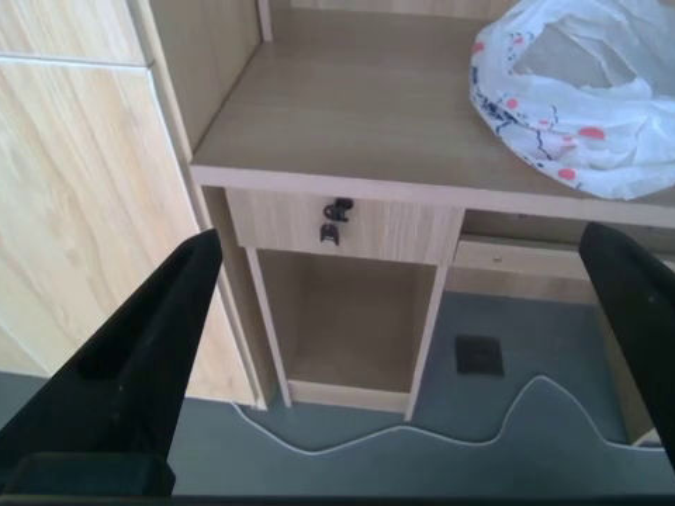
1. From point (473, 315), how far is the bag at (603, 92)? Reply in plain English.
About 0.741 meters apart.
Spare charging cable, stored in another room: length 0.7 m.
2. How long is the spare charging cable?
The spare charging cable is 0.7 m long.
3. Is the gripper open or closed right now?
The gripper is open, with its two black fingers wide apart.
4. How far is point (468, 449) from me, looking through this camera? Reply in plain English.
Its depth is about 0.935 meters.
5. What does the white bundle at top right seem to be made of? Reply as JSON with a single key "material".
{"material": "plastic"}
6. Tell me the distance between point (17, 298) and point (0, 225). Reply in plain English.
I'd say 0.178 meters.
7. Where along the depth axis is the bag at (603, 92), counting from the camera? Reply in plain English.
It's roughly 0.462 meters from the lens.
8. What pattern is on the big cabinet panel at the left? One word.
Woodgrain
